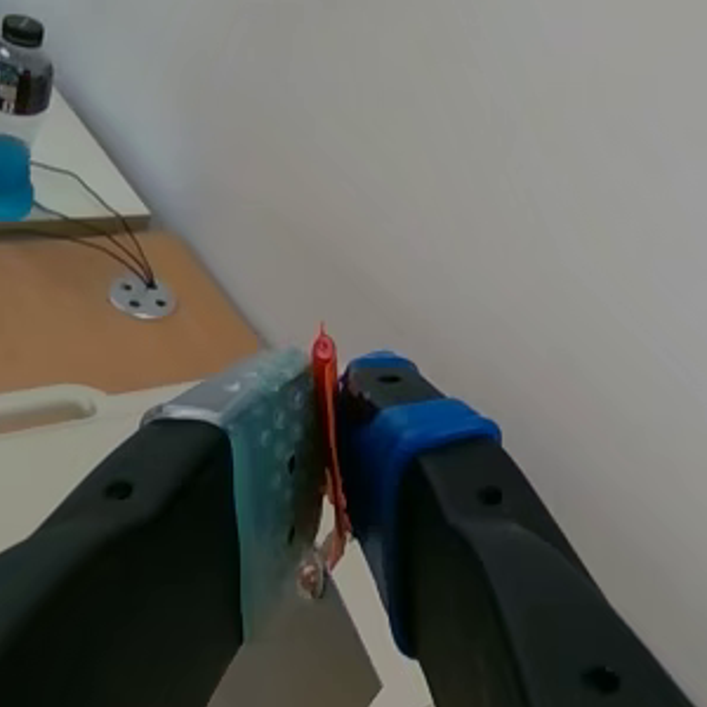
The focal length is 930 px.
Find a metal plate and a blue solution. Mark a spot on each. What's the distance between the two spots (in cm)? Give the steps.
Metal plate: pixel (137, 300), depth: about 101.6 cm
Blue solution: pixel (1, 194), depth: about 101.6 cm
Difference across the image: about 19.4 cm
Depth difference = 101.6 - 101.6 = 0.0 cm
Straight-line distance = sqrt(difference across the image^2 + depth difference^2) = sqrt(19.4^2 + 0.0^2) = 19.4 cm
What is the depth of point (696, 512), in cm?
68.1
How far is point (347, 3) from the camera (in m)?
0.848
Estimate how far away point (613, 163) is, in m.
0.677
